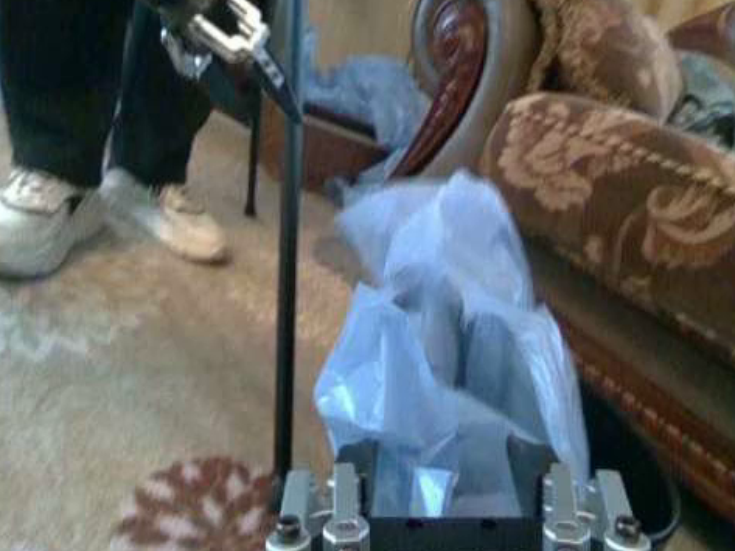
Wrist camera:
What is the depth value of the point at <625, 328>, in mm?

862 mm

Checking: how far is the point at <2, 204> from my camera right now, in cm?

74.7 cm

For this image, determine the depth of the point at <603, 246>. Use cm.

81.2 cm

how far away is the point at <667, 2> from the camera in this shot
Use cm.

208.9 cm

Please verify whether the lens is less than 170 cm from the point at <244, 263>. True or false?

True

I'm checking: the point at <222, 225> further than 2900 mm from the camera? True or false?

False

